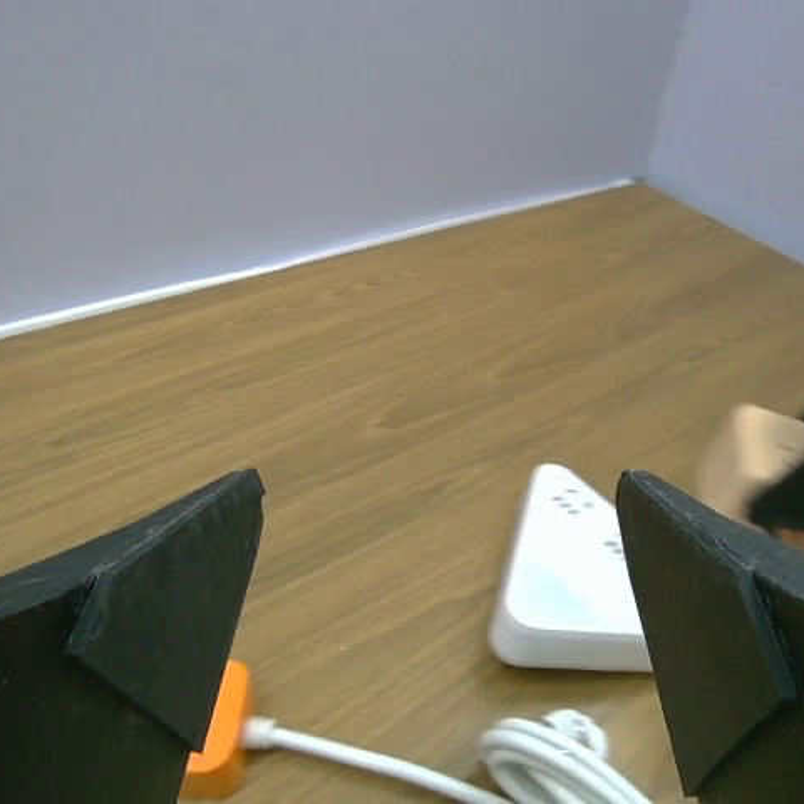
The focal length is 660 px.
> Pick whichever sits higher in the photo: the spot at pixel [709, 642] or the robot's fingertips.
In the photo, the robot's fingertips appear higher than the spot at pixel [709, 642].
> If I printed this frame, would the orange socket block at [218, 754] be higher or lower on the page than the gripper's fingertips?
In the frame, the orange socket block at [218, 754] appears lower than the gripper's fingertips.
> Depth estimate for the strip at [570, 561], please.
34.9 cm from the camera.
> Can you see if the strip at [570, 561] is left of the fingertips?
nope
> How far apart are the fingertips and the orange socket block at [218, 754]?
My estimate: 20.1 cm.
